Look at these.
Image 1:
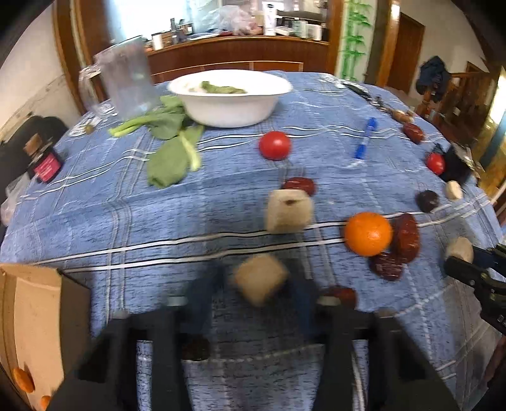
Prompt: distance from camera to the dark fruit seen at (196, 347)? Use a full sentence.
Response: Measured from the camera, the dark fruit seen at (196, 347) is 94 mm away.

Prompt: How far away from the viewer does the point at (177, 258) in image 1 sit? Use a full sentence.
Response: The image puts the point at (177, 258) in image 1 at a depth of 129 mm.

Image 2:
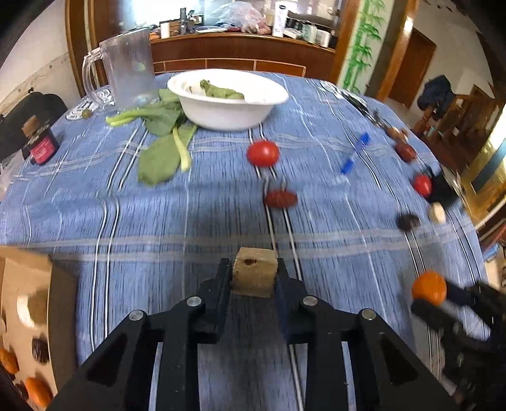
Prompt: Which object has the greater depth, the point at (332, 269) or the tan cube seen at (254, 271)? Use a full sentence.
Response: Between the tan cube seen at (254, 271) and the point at (332, 269), the one that lies farther from the camera is the point at (332, 269).

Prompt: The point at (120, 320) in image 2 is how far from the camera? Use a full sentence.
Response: The point at (120, 320) in image 2 is at a depth of 102 mm.

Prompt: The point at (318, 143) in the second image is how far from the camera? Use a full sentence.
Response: The point at (318, 143) in the second image has a depth from the camera of 229 mm.

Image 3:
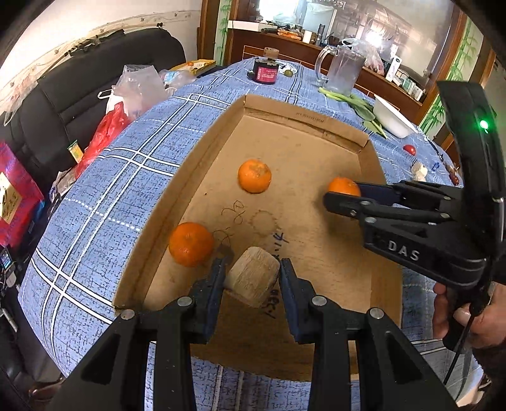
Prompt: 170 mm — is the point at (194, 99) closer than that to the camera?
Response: Nope

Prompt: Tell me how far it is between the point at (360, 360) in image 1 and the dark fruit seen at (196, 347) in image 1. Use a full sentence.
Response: The actual distance between the point at (360, 360) in image 1 and the dark fruit seen at (196, 347) in image 1 is close to 106 mm.

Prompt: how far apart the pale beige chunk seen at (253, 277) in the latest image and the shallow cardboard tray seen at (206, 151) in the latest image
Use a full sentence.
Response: The distance from the pale beige chunk seen at (253, 277) in the latest image to the shallow cardboard tray seen at (206, 151) in the latest image is 137 mm.

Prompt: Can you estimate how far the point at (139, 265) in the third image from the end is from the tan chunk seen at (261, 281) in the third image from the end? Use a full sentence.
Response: Between the tan chunk seen at (261, 281) in the third image from the end and the point at (139, 265) in the third image from the end, the distance is 94 mm.

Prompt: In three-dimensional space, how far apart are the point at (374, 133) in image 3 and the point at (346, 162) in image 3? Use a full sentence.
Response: The point at (346, 162) in image 3 lies at a distance from the point at (374, 133) in image 3 of about 138 mm.

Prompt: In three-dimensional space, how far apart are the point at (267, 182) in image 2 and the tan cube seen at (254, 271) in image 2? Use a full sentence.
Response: Between the point at (267, 182) in image 2 and the tan cube seen at (254, 271) in image 2, the distance is 97 mm.

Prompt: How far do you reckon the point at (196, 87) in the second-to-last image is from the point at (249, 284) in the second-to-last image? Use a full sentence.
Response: The distance of the point at (196, 87) in the second-to-last image from the point at (249, 284) in the second-to-last image is about 258 mm.

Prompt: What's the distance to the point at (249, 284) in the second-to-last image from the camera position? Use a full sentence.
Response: Looking through the camera, the point at (249, 284) in the second-to-last image is about 106 mm away.

